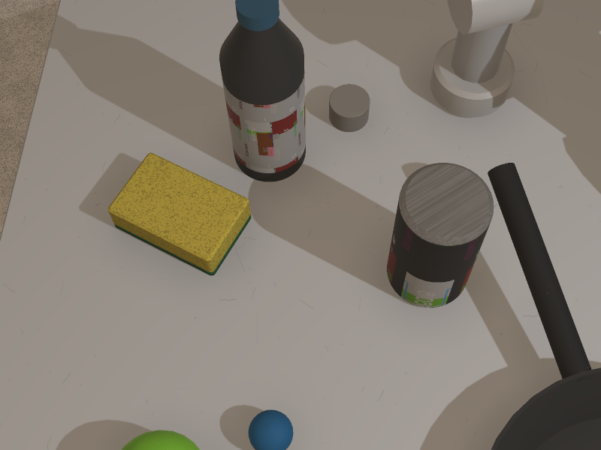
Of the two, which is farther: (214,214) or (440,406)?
(214,214)

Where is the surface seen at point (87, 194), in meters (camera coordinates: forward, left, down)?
(0.740, 0.185, -0.026)

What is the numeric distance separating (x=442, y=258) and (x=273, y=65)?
0.603 feet

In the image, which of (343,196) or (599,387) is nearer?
(599,387)

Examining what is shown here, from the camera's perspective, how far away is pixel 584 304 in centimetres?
68.6

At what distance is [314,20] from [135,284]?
314mm

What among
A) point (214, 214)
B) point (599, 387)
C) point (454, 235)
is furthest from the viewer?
point (214, 214)

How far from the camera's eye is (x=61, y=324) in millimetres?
685

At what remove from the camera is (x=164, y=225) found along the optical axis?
68.9 cm

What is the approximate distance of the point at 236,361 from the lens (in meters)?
0.668

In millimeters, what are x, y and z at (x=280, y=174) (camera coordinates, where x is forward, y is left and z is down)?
(734, 17, -44)

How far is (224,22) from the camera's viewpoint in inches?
32.53

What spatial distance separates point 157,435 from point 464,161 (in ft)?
1.161

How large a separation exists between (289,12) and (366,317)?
0.324 m

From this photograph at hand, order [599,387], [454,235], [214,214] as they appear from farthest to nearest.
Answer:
[214,214], [599,387], [454,235]

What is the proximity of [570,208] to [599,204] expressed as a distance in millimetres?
25

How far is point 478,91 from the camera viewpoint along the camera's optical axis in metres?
0.741

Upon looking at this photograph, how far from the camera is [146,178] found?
0.709 metres

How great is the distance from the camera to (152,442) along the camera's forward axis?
22.88 inches

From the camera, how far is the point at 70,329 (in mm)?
682

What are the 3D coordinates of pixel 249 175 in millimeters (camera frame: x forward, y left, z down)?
(744, 45, -43)

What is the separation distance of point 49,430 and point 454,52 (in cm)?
45.4
